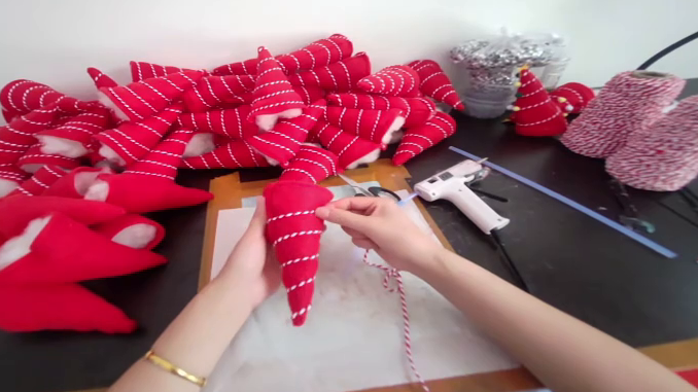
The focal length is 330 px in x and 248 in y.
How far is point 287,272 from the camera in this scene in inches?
13.30

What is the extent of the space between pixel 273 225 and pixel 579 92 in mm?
684

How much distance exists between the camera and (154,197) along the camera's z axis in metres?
0.413

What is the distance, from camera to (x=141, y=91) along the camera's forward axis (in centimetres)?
39.8

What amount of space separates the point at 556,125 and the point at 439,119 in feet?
0.698

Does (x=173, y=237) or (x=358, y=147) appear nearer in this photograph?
(x=173, y=237)

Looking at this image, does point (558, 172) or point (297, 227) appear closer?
point (297, 227)

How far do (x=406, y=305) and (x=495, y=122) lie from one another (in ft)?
1.748

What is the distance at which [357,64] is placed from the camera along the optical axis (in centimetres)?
49.9

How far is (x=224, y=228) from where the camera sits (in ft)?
1.458

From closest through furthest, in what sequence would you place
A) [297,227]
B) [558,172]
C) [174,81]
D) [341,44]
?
[297,227] < [174,81] < [341,44] < [558,172]

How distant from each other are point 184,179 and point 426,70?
1.730 feet

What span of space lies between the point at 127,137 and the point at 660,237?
2.287 feet

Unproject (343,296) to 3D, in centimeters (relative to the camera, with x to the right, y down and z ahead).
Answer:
(-1.0, 13.8, 39.2)

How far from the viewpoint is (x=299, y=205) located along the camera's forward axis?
340 millimetres

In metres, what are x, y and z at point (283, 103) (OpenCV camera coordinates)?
(-0.091, -0.172, 0.427)

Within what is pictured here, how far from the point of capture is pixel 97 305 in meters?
0.322

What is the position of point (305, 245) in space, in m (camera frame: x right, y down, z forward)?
(-0.045, 0.063, 0.340)

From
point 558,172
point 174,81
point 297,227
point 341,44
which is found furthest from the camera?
point 558,172

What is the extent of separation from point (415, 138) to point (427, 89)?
168 millimetres

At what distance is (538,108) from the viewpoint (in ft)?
1.943

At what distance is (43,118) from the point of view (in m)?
0.421

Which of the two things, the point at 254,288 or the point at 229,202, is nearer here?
the point at 254,288
